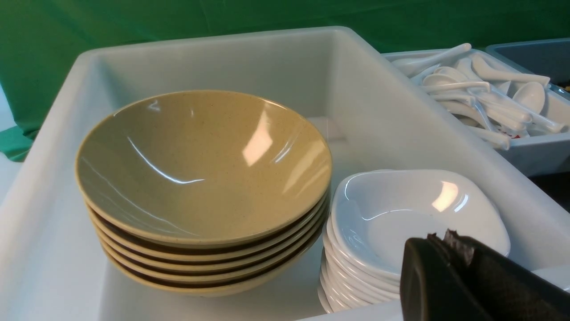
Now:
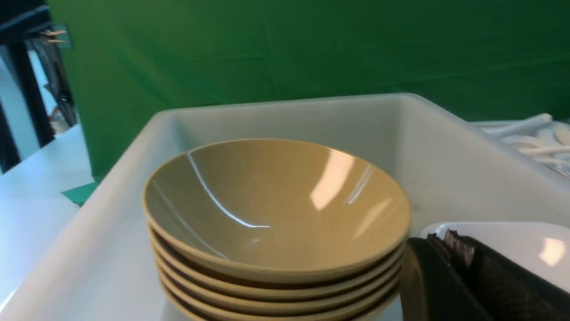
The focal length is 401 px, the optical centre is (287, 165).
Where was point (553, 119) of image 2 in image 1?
[473, 48]
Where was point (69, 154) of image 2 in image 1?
out of view
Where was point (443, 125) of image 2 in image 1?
[370, 66]
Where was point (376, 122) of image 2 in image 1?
[310, 58]
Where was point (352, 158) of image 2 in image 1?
[285, 109]
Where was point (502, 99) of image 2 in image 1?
[429, 28]
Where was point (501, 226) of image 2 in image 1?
[408, 176]
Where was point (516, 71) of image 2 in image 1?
[444, 0]
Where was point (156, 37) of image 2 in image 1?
out of view
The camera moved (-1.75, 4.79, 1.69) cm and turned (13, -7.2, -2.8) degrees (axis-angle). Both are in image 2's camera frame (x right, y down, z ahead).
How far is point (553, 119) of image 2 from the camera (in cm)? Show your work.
In image 1: (473, 48)
Lens distortion: small
With the camera's turn undone = (473, 48) rotated by (-13, 7.2, 2.8) degrees = (533, 148)
Disparity in y = 148 - 119 = 29 px
Pixels from centre = 148 - 165 = -17 px
Depth = (focal length × move down - pixels from centre × move ahead) / disparity = (401 × 4.79 - (-17) × 1.69) / 29 = (1920.79 - (-28.73)) / 29 = 1949.52 / 29 = 67.2 cm
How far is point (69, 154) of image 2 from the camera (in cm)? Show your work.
In image 1: out of view, so can't triangulate
Depth ≈ 90.6 cm
